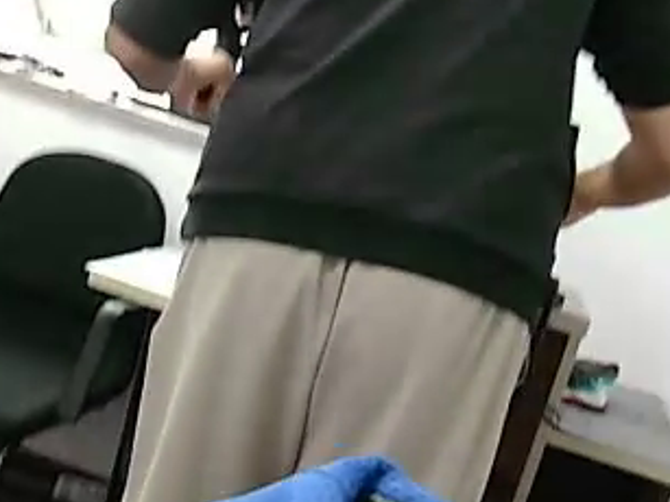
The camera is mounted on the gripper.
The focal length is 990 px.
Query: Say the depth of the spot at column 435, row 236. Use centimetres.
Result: About 74.8 centimetres.
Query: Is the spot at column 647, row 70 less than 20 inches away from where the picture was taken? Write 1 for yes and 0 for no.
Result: 0
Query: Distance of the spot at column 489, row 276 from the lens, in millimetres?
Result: About 761 millimetres.
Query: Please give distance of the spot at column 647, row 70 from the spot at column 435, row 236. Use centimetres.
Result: About 27.8 centimetres.
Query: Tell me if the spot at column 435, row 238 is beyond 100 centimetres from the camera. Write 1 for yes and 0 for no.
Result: 0
